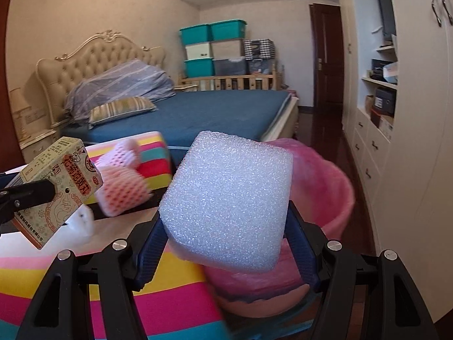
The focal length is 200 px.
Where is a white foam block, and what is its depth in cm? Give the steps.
Location: (224, 202)
Endpoints: (167, 189), (286, 213)
Size in pixels = sqrt((286 - 167)**2 + (213 - 189)**2) = 121 px
Physical size ~ 5.9 cm
Distance = focal length * physical size / size in pixels = 200 * 5.9 / 121 = 9.8 cm
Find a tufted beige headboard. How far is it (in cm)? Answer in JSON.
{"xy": [107, 49], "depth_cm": 194.5}
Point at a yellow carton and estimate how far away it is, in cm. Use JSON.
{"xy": [65, 164], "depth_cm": 13.3}
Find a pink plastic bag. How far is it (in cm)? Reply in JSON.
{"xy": [321, 193], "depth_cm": 27.4}
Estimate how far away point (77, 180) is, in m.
0.145
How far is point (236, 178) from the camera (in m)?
0.101
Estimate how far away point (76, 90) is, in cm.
142.1
